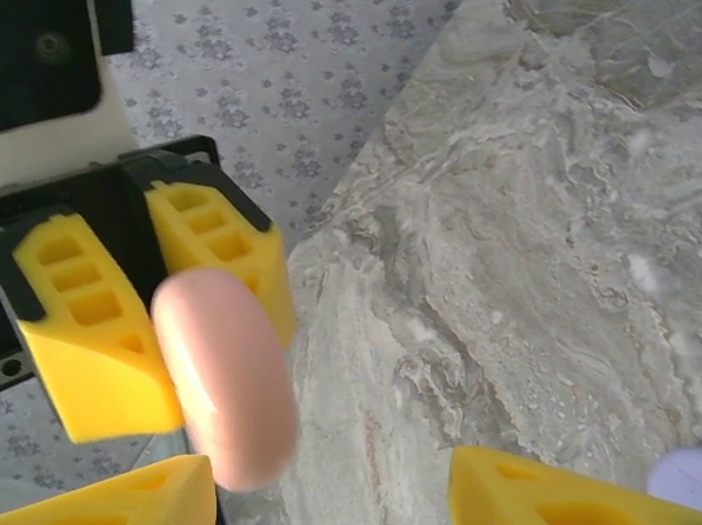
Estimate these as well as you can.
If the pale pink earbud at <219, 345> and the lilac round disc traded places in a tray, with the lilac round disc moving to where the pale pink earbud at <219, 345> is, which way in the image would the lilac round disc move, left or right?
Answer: left
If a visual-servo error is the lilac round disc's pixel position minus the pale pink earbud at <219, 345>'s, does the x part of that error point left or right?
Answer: right
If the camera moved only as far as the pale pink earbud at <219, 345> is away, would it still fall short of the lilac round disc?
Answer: yes
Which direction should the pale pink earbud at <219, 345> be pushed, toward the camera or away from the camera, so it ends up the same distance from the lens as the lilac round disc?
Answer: away from the camera
